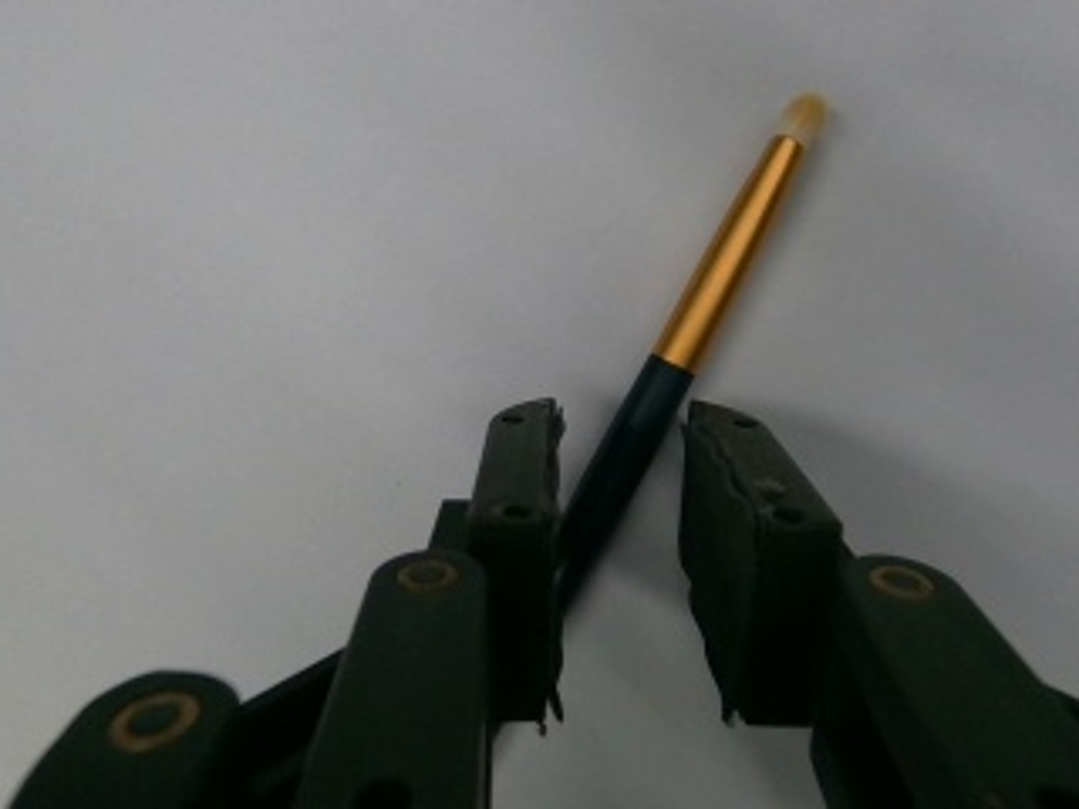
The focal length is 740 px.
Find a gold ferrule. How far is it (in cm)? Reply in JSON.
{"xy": [726, 261], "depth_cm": 10.6}
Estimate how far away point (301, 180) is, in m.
0.12
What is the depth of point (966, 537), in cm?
10.7
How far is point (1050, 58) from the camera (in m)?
0.10
